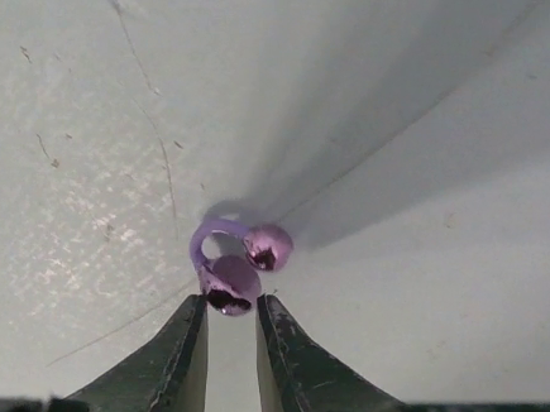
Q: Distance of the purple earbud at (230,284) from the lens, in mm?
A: 151 millimeters.
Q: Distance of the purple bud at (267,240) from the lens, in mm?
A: 148 millimeters.
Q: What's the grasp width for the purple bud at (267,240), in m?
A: 0.013 meters.
